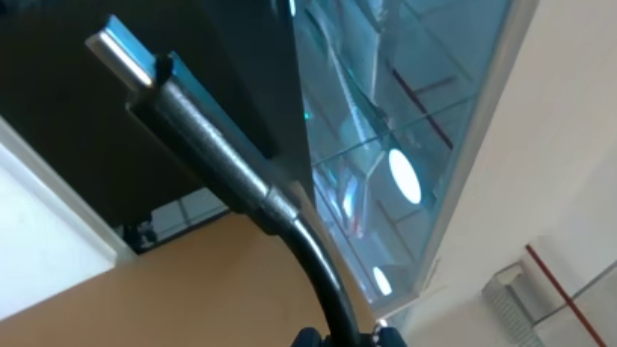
Operator: So how far away from us is the surface at [608, 163] in this picture? I need it in m. Number only.
Robot: 2.09
Operator: I want to know how far the surface at [64, 198] is from the camera. I need it in m. Number only.
Robot: 0.83
Operator: What's farther from the viewpoint: the surface at [462, 46] or the surface at [94, 344]?
Robot: surface at [462, 46]
Operator: How far away does the surface at [456, 279] sit from the point where this was shot? I need it in m. Number only.
Robot: 2.70
Operator: Which lies at the greater depth: the surface at [527, 308] or the surface at [543, 15]?
Robot: surface at [527, 308]
